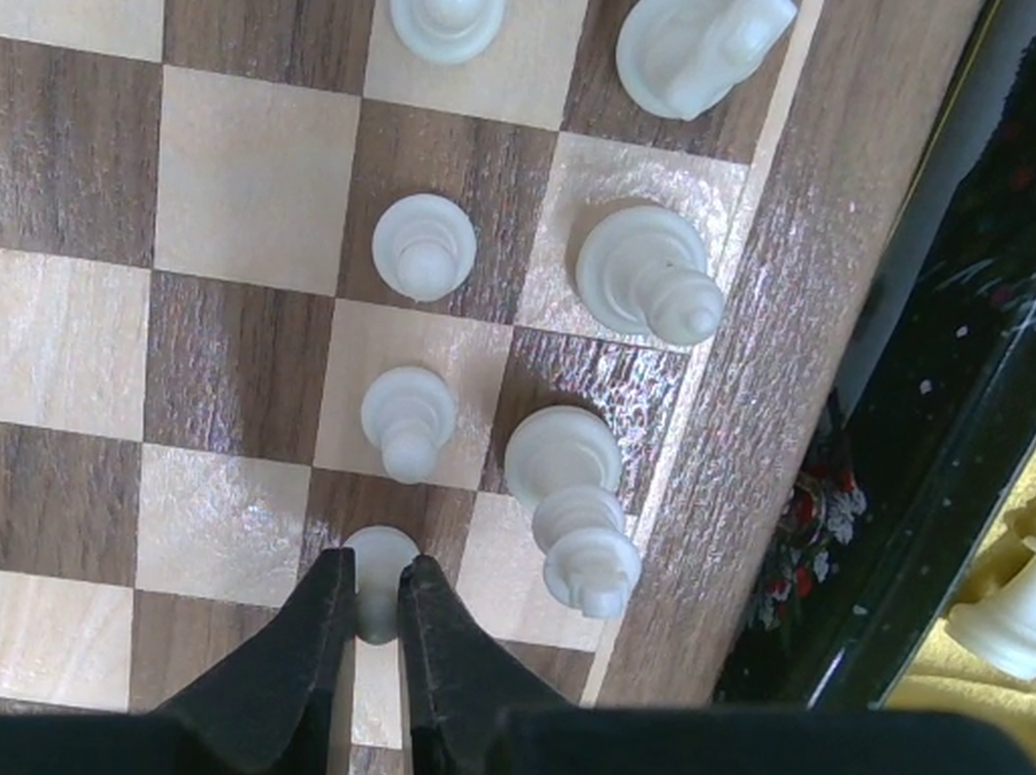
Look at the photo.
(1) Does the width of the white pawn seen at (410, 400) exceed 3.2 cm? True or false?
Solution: false
